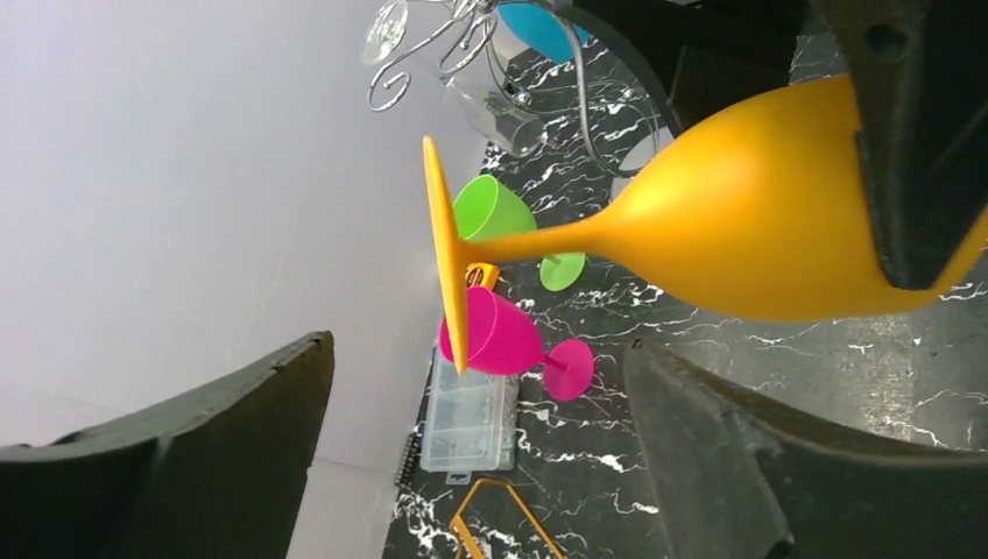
1. Checking: how far is the pink goblet from my camera right now?
roughly 491 millimetres
2. Is the pink goblet left or right of the robot hand?
right
